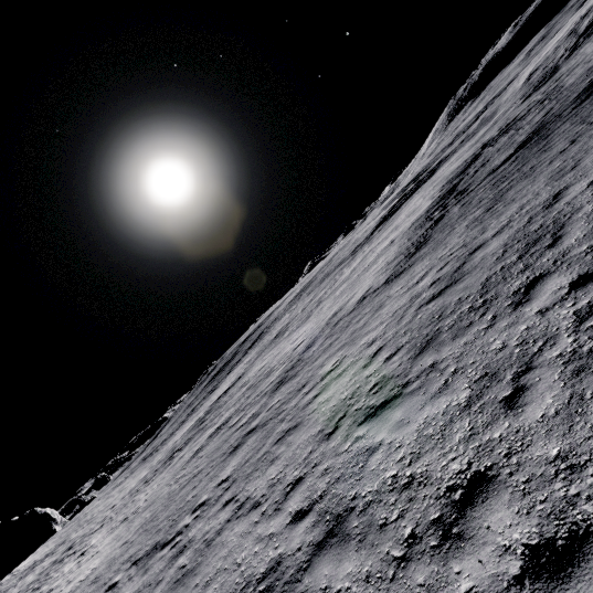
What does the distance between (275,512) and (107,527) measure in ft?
79.3

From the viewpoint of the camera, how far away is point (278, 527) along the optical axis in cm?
620

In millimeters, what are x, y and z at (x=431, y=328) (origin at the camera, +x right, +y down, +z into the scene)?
(3021, 743, 8161)

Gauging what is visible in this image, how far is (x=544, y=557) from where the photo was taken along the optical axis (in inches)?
112

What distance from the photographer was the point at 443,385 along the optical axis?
5924 millimetres

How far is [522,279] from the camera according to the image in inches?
269

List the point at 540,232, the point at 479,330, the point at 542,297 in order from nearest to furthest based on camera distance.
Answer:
the point at 542,297, the point at 479,330, the point at 540,232

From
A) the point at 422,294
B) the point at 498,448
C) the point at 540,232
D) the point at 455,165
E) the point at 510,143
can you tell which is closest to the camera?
the point at 498,448

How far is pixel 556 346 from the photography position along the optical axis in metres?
4.71

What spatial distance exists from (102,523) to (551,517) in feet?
114

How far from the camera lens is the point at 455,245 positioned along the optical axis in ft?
39.7

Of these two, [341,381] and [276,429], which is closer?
[341,381]

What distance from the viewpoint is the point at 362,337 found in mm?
11938

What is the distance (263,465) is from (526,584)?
7.56 meters

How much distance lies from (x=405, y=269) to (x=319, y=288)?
1060 inches

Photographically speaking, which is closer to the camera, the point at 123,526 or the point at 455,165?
the point at 123,526

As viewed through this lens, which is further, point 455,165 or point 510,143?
point 455,165

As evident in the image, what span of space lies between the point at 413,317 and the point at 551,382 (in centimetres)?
535

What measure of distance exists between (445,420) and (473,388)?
0.63 m

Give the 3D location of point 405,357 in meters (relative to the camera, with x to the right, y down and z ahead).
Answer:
(2.40, 1.36, 7.94)

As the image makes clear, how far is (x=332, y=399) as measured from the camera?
9.38 meters

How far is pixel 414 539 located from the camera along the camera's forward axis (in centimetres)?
387

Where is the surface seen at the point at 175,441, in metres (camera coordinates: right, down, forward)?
(-14.29, 16.99, 40.12)
